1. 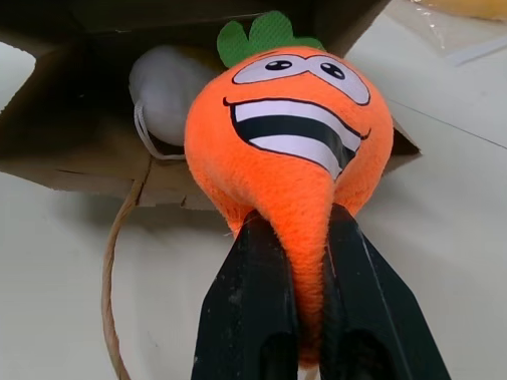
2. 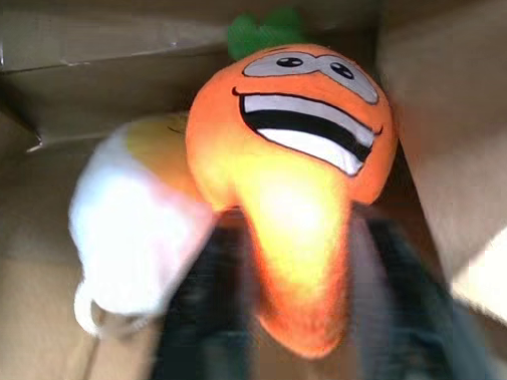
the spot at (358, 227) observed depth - 8.8 cm.
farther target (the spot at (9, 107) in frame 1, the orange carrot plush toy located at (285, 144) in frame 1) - The spot at (9, 107) in frame 1.
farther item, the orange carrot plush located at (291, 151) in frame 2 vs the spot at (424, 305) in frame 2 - The orange carrot plush located at (291, 151) in frame 2.
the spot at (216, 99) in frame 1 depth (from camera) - 10.5 cm.
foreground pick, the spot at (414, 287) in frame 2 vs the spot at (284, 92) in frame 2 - The spot at (414, 287) in frame 2.
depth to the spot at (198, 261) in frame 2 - 7.9 cm.
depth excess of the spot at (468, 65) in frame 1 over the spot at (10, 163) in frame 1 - 16.6 cm.
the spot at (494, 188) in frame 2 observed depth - 7.5 cm.
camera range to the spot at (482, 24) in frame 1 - 36.2 cm.
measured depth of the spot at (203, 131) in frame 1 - 10.2 cm.
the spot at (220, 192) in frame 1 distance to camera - 9.9 cm.
